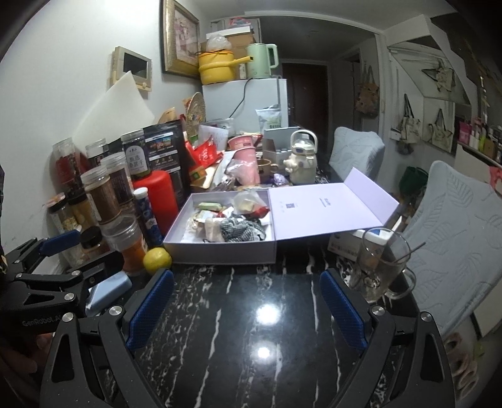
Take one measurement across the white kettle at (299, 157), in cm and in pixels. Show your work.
Real size ~ 9.2 cm
Edge pixels: (289, 157), (316, 157)
Apparent size = 316 - 289 = 27 px
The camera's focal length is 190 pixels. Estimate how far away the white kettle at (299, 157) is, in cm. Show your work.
Distance = focal length * real size / apparent size = 190 * 9.2 / 27 = 64.7 cm
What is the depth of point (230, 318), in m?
0.28
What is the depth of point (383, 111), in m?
1.40
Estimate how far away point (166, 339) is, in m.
0.24
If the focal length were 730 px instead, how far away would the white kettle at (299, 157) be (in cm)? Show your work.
Distance = focal length * real size / apparent size = 730 * 9.2 / 27 = 248.7 cm
